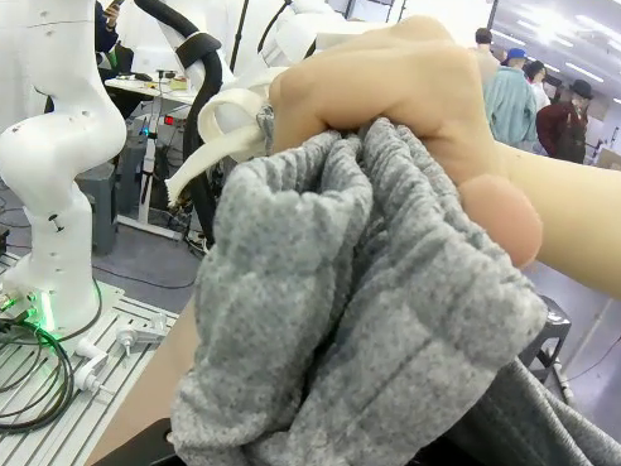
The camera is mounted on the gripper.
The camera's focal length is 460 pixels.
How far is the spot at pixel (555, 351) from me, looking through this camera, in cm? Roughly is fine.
210
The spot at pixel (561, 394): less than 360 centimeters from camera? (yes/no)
yes
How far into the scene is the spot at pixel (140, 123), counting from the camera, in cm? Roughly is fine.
253
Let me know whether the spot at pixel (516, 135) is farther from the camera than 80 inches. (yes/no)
yes
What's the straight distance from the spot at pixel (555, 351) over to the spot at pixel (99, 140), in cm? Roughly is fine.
230
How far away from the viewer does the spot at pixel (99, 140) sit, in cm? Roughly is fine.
65
